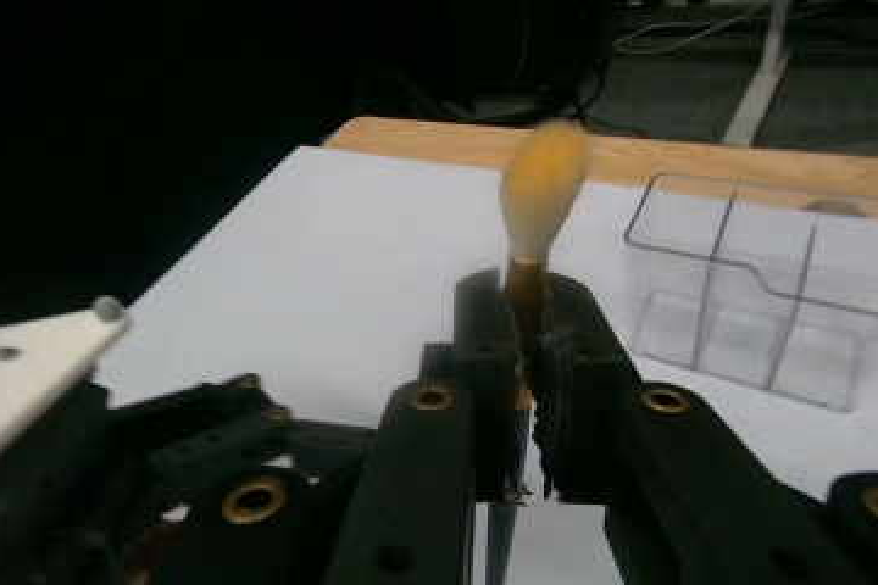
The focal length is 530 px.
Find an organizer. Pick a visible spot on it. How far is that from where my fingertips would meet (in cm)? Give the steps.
Where the fingertips would meet: at (506, 322), depth ≈ 11.2 cm
Organizer: at (754, 325), depth ≈ 27.3 cm
Ahead = object depth − fingertip depth = 27.3 − 11.2 = 16.1 cm
Right of the fingertips ≈ 14.1 cm
Down from the fingertips ≈ 1.1 cm
Straight-line distance = √(ahead² + right² + down²) = √(16.1² + 14.1² + 1.1²) = 21.4 cm
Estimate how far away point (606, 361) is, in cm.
7.5
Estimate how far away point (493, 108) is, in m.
1.774
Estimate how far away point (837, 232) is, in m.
0.272
